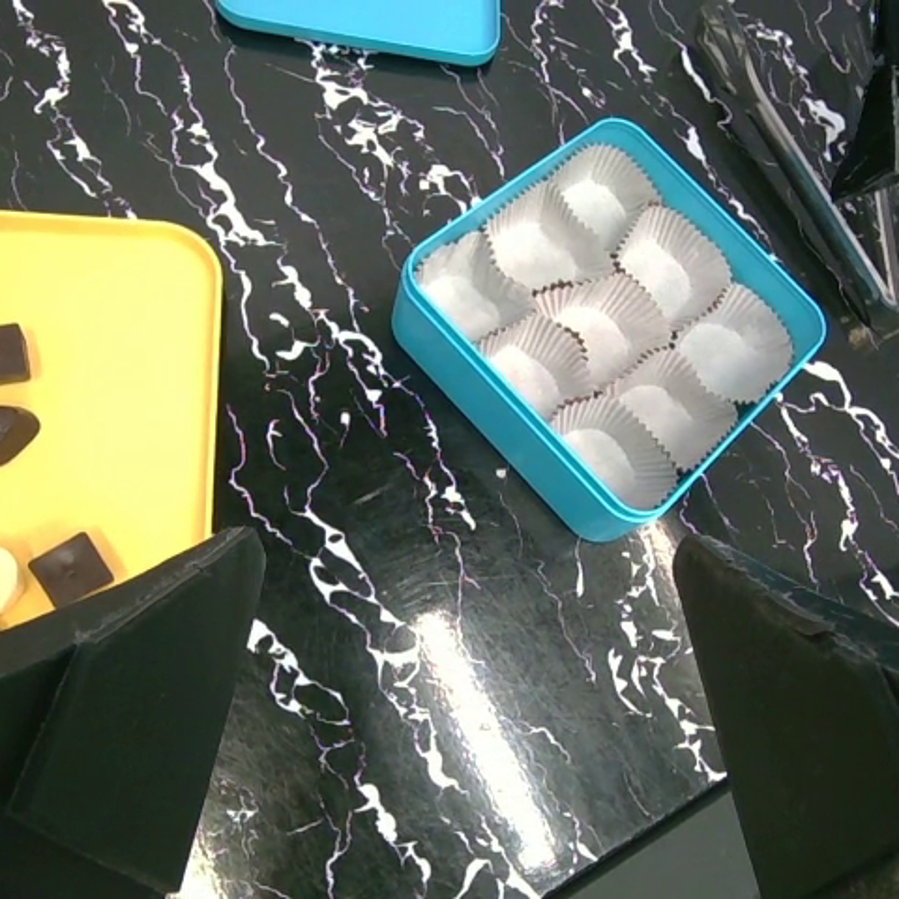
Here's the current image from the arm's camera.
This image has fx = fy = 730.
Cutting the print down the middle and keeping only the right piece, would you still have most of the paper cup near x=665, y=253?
Yes.
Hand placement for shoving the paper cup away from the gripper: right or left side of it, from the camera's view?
Left.
